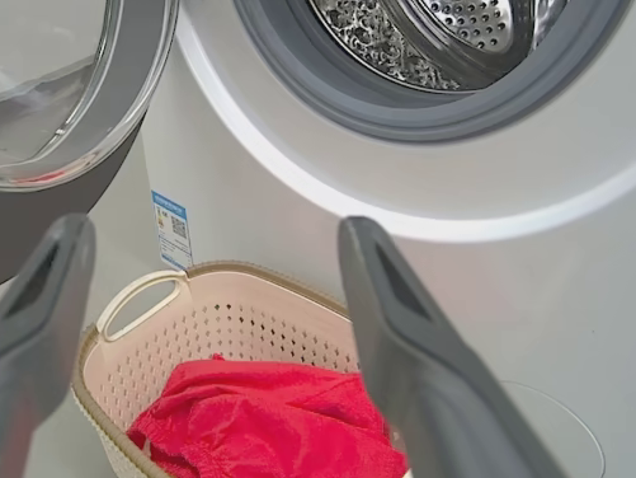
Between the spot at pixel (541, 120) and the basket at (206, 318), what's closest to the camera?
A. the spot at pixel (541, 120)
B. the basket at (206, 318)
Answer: A
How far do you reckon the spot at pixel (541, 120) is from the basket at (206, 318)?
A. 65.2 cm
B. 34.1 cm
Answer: B
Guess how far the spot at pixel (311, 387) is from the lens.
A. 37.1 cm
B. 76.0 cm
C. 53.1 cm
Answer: C
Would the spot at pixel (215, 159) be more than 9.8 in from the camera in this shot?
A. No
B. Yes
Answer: B
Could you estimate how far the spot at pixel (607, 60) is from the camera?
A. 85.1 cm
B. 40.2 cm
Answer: B
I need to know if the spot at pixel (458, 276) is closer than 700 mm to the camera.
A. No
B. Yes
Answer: B
